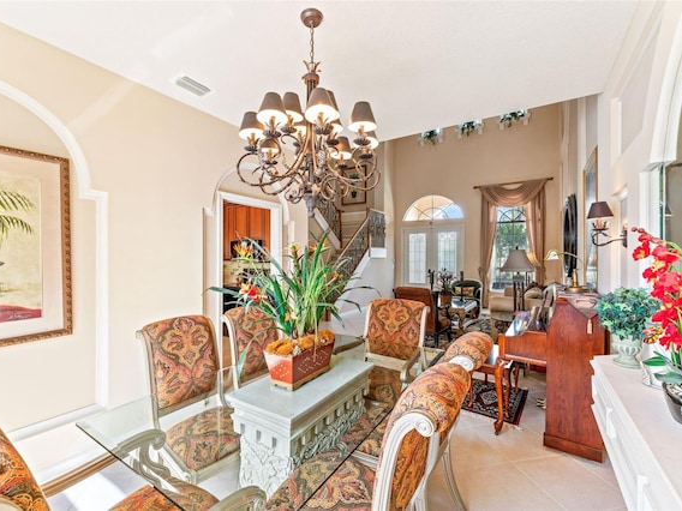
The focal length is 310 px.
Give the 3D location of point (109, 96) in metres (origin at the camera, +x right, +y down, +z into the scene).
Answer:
(-1.83, -1.25, 2.37)

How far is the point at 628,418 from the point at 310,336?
1.34m

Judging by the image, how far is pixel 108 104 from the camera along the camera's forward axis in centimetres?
236

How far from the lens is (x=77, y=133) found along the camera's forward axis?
7.12ft

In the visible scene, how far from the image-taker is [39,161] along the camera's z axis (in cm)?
200

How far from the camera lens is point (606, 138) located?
262cm

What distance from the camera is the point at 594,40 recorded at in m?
2.10

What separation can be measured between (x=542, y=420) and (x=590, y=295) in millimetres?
1214

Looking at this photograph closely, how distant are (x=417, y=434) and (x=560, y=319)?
1.90 meters

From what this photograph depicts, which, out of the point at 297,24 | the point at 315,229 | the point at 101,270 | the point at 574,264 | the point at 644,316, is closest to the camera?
the point at 644,316

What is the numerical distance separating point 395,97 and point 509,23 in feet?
3.44

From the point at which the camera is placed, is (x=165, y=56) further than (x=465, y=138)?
No

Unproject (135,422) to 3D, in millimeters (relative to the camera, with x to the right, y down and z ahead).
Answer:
(-1107, 898, 1617)

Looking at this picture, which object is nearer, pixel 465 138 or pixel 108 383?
pixel 108 383

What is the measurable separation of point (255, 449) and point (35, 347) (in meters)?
1.73

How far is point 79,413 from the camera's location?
219cm

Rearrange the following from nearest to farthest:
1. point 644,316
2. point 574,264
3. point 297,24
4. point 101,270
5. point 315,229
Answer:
point 644,316 < point 297,24 < point 101,270 < point 574,264 < point 315,229

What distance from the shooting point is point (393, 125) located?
341cm

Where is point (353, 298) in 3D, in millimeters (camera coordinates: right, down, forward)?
(282, 1003, 7191)

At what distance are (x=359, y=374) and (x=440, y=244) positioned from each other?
719 centimetres

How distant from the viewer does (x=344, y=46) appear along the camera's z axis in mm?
2122

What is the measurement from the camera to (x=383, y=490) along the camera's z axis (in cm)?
95

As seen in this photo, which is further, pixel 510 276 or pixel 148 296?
pixel 510 276
